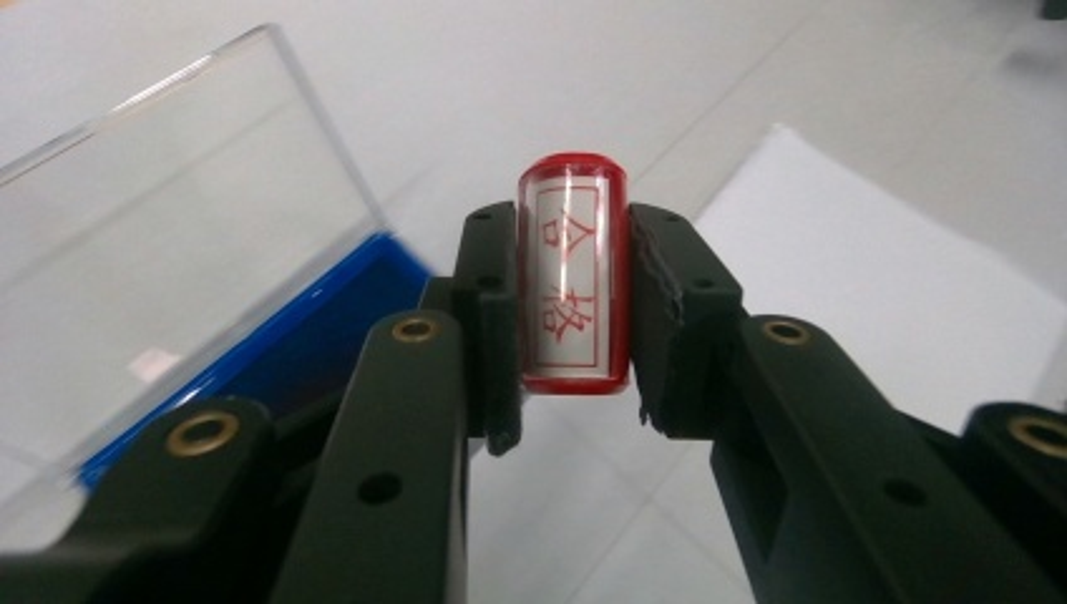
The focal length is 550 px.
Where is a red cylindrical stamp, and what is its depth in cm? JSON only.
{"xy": [572, 187], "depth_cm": 10.5}
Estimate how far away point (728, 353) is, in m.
0.08
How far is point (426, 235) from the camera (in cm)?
24.0
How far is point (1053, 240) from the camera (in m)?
0.26
